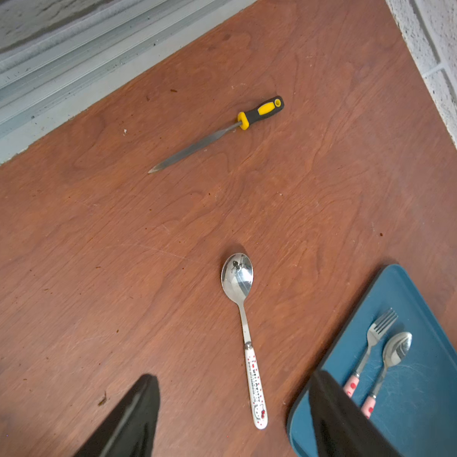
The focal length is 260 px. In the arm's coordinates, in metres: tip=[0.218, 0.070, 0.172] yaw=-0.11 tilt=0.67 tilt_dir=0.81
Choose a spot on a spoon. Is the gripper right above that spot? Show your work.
Spoon: at (238, 265)
Going straight down, the gripper lands at: (162, 296)
Gap right in the picture ≈ 0.073 m
Gap up in the picture ≈ 0.027 m
Picture right, in the arm's axes = (cos(yaw), sin(yaw)) = (cos(-0.11), sin(-0.11)) = (0.994, -0.110)
Picture up, in the arm's axes = (-sin(yaw), cos(yaw)) = (0.110, 0.994)
Move = gap right × picture right + gap up × picture up = 0.073 × (0.994, -0.110) + 0.027 × (0.110, 0.994) = (0.076, 0.019) m
New position = tip + move = (0.218, 0.070) + (0.076, 0.019) = (0.294, 0.089) m
Length of the move = √(0.076² + 0.019²) = 0.078 m
Lined up (within 0.02 m)? 0.078 ≥ 0.02, so no
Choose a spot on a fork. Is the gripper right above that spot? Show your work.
Fork: at (380, 326)
Going straight down, the gripper lands at: (162, 296)
Gap right in the picture ≈ 0.297 m
Gap up in the picture ≈ -0.061 m
Picture right, in the arm's axes = (cos(yaw), sin(yaw)) = (cos(-0.11), sin(-0.11)) = (0.994, -0.110)
Picture up, in the arm's axes = (-sin(yaw), cos(yaw)) = (0.110, 0.994)
Move = gap right × picture right + gap up × picture up = 0.297 × (0.994, -0.110) + (-0.061) × (0.110, 0.994) = (0.289, -0.093) m
New position = tip + move = (0.218, 0.070) + (0.289, -0.093) = (0.507, -0.023) m
Length of the move = √(0.289² + (-0.093)²) = 0.304 m
Lined up (within 0.02 m)? 0.304 ≥ 0.02, so no
